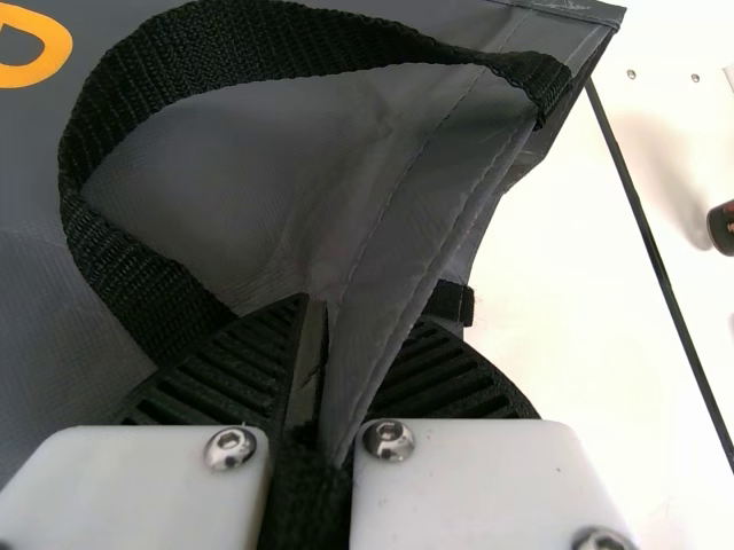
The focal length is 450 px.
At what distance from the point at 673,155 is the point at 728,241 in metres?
0.124

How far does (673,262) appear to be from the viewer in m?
0.494

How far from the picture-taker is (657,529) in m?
0.390

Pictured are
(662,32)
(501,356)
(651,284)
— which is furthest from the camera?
(662,32)

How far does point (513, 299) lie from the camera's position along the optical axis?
0.398 meters

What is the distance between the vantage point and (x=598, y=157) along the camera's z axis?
0.494 meters

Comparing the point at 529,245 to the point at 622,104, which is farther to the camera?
the point at 622,104

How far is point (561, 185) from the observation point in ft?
1.510

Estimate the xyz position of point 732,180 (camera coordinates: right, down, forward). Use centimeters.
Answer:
(47.9, -11.5, 58.0)

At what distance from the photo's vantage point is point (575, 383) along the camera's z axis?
0.399 m

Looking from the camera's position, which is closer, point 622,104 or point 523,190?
point 523,190

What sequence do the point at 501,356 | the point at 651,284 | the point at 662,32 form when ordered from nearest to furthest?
the point at 501,356 < the point at 651,284 < the point at 662,32

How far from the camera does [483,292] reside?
0.388 metres

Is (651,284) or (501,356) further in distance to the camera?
(651,284)

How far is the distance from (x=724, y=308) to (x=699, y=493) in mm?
209

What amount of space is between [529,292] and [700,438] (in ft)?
0.770

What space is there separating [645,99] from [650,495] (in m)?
0.459

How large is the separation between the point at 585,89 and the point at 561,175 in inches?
5.45

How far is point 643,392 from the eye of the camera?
426 mm

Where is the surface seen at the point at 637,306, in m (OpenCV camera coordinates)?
(0.276, 0.039, 0.453)

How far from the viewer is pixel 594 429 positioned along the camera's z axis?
39.4 cm

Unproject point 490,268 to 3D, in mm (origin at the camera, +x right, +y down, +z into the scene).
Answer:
(110, 1, 399)

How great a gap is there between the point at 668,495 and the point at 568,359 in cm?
15.6
